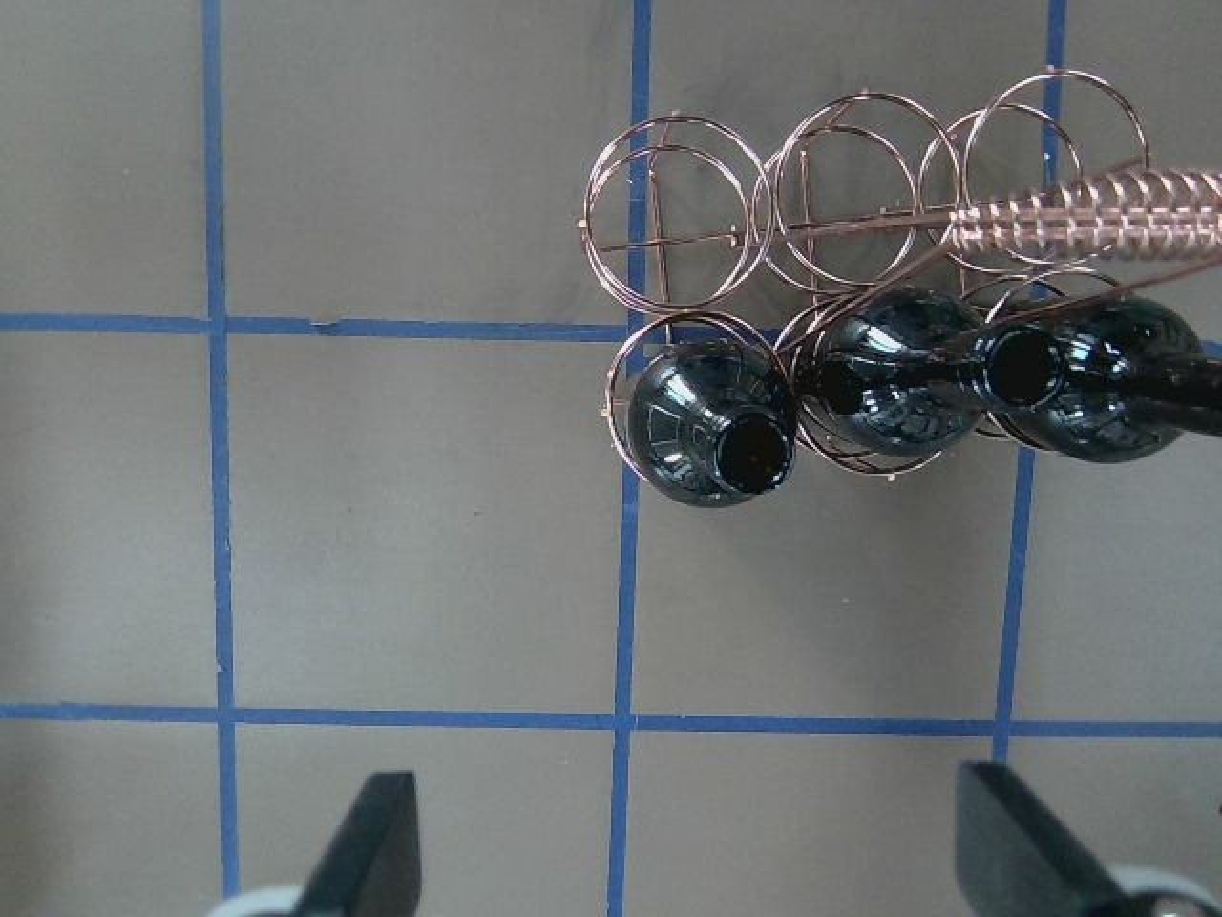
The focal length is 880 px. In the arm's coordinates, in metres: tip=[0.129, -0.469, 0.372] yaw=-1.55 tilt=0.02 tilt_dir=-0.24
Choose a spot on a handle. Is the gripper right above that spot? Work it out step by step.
Handle: pixel (1108, 209)
Where the gripper would land: (633, 511)
Gap right in the picture: about 0.102 m
Gap up in the picture: about 0.111 m
Picture right, in the arm's axes = (cos(yaw), sin(yaw)) = (cos(-1.55), sin(-1.55)) = (0.021, -1.000)
Picture up, in the arm's axes = (-sin(yaw), cos(yaw)) = (1.000, 0.021)
Move = gap right * picture right + gap up * picture up = 0.102 * (0.021, -1.000) + 0.111 * (1.000, 0.021) = (0.113, -0.100) m
New position = tip + move = (0.129, -0.469) + (0.113, -0.100) = (0.242, -0.569) m
Distance to move = sqrt(0.113^2 + (-0.100)^2) = 0.151 m
Lined up (within 0.02 m)? 0.151 >= 0.02, so no
